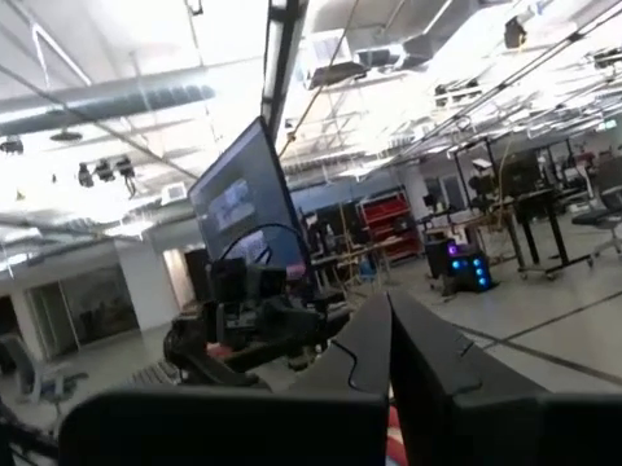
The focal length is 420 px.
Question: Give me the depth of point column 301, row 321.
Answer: About 56.6 cm.

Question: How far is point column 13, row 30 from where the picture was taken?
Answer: About 296.1 cm.

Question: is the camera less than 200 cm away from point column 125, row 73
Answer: No.

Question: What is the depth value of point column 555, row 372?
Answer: About 249.1 cm.

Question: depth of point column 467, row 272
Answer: About 487.8 cm.

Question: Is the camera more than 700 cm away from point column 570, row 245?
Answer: No.

